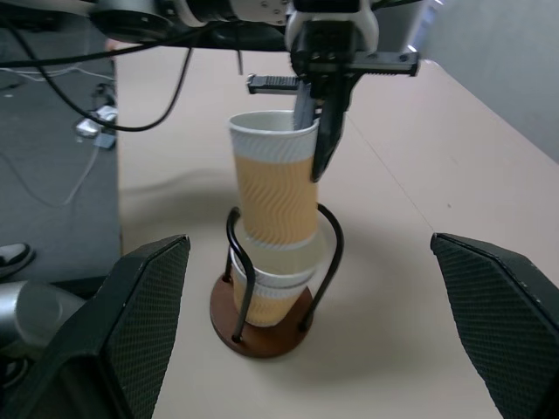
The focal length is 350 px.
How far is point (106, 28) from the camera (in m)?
0.29
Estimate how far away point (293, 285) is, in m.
0.26
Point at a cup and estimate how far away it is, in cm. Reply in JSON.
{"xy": [274, 153], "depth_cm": 20.5}
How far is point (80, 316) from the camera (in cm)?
6.2
